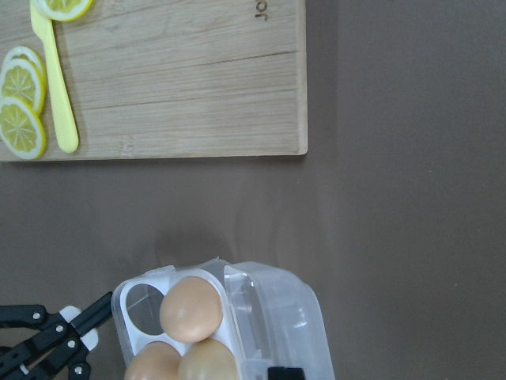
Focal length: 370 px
Does the egg seen at [190, 308] fit in 2.6 centimeters of space side to side? Reply YES or NO. NO
